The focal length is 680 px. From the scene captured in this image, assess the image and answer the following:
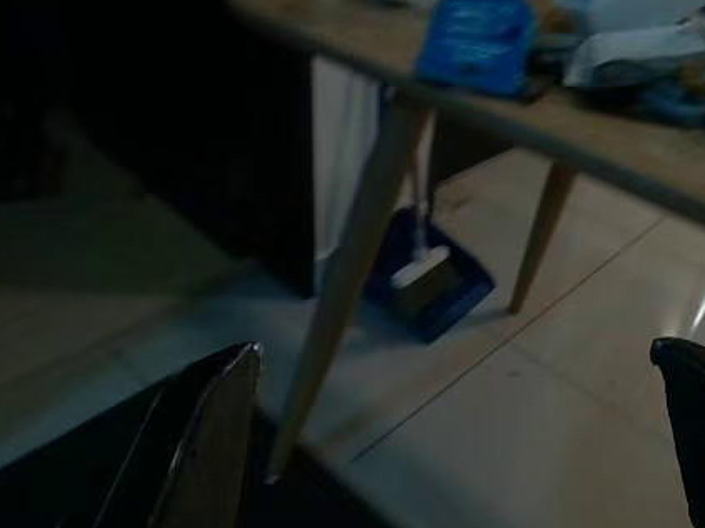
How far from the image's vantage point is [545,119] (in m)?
0.45

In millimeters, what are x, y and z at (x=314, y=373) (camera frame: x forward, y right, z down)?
(882, -48, 142)

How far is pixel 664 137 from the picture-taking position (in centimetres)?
42.3

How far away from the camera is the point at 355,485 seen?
3.323 ft

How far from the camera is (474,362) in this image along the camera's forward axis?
124.1 centimetres

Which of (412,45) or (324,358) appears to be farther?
(324,358)

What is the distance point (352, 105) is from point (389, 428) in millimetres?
571

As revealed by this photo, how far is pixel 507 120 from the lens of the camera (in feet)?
1.50

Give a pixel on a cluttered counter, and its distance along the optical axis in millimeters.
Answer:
(672, 165), 391 millimeters

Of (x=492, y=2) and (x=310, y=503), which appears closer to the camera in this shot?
(x=492, y=2)

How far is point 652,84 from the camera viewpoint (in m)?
0.46

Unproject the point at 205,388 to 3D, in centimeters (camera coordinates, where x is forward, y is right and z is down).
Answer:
(9.0, -1.9, 1.6)

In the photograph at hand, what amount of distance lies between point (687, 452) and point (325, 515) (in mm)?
937

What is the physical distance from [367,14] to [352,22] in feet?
0.08

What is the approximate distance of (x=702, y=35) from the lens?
1.533ft

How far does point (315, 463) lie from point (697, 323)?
824 millimetres

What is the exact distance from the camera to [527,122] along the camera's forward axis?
1.465 ft

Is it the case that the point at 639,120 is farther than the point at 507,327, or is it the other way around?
the point at 507,327
